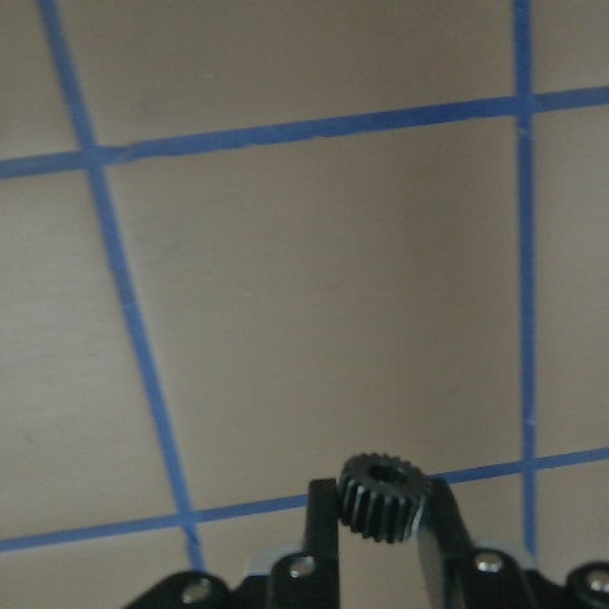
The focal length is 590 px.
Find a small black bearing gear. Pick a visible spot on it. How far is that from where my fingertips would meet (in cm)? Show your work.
Where the fingertips would meet: pixel (377, 517), depth ≈ 16.0 cm
Small black bearing gear: pixel (383, 489), depth ≈ 13.9 cm
Ahead = object depth - fingertip depth = 13.9 - 16.0 = -2.1 cm
Right of the fingertips ≈ 0.0 cm
Down from the fingertips ≈ -1.4 cm
Straight-line distance = √(ahead² + right² + down²) = √((-2.1)² + 0.0² + (-1.4)²) = 2.5 cm
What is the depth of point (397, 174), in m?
0.33
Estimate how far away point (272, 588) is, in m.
0.10
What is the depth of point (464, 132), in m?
0.33
